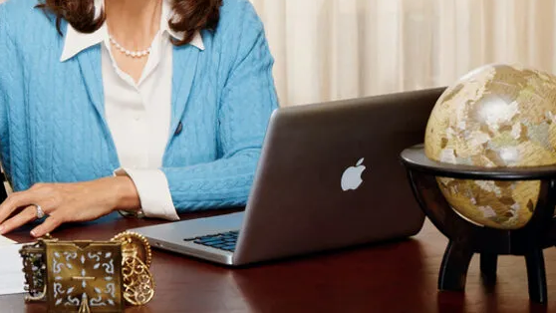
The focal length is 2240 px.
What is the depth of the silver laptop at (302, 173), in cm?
271.5
